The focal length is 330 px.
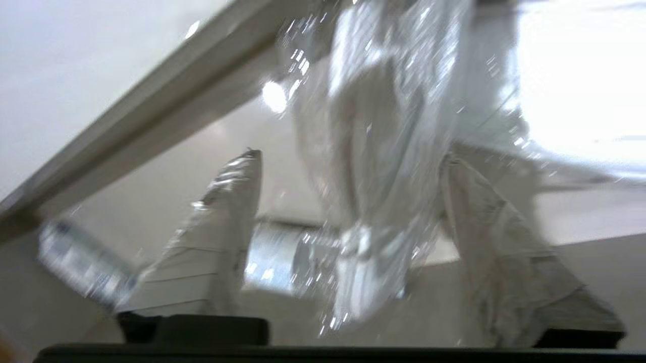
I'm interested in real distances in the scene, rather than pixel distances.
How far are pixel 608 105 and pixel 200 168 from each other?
1.274ft

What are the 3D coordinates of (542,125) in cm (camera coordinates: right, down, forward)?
(14.8, -4.0, 22.0)

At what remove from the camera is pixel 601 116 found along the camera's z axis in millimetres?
200

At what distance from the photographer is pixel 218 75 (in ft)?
1.070

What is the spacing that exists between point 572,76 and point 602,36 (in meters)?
0.024

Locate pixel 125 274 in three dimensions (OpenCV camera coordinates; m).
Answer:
(-0.367, 0.164, 0.591)

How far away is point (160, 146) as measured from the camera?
0.408 metres

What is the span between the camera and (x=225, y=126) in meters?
0.358

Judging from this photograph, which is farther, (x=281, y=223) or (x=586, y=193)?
(x=281, y=223)

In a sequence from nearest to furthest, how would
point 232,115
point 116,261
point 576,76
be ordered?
1. point 576,76
2. point 232,115
3. point 116,261

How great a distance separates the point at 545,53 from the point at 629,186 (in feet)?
0.462

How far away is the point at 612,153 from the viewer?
213 millimetres

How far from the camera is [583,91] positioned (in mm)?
196

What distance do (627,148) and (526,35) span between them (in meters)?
0.099

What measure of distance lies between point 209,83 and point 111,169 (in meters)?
0.241

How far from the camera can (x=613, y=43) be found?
0.180 metres

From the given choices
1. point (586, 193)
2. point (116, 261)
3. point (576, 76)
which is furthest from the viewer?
point (116, 261)

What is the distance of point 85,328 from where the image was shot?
66.6 cm

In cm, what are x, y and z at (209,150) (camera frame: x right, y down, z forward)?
(-13.7, -4.0, 38.3)

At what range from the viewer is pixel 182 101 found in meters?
0.357

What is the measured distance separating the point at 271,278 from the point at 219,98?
198mm

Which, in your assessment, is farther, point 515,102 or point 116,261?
point 116,261

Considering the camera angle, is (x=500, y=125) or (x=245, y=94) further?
(x=245, y=94)
